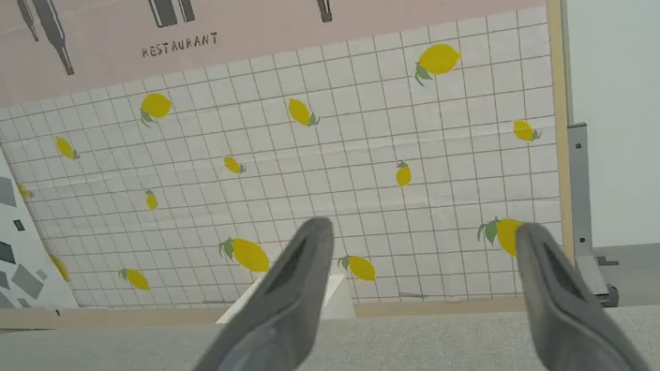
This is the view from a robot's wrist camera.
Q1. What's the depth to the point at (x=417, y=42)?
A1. 0.777 m.

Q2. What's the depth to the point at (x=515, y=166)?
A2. 0.779 m.

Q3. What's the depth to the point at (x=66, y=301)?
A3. 1.322 m.

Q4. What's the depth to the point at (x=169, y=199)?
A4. 1.080 m.

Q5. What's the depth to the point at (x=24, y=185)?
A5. 1.213 m.

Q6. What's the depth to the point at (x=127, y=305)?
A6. 1.249 m.

